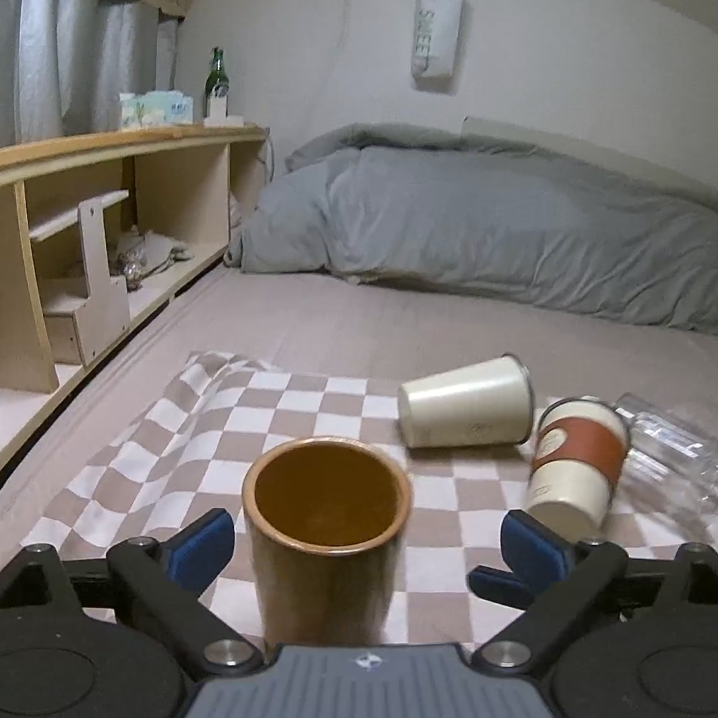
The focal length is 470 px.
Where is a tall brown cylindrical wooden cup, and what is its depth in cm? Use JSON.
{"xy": [324, 504], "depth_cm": 22.1}
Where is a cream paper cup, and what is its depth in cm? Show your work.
Pixel: (475, 405)
Edges: (398, 405), (534, 398)
Apparent size = √((534 - 398)² + (405 - 398)²) = 136 px
Physical size ≈ 11.6 cm
Distance from the camera = focal length · physical size / apparent size = 470 · 11.6 / 136 = 40.1 cm
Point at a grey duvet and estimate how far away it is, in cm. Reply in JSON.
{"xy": [391, 203], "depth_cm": 95.8}
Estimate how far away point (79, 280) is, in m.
0.547
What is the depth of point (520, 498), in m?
0.366
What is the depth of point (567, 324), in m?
0.937
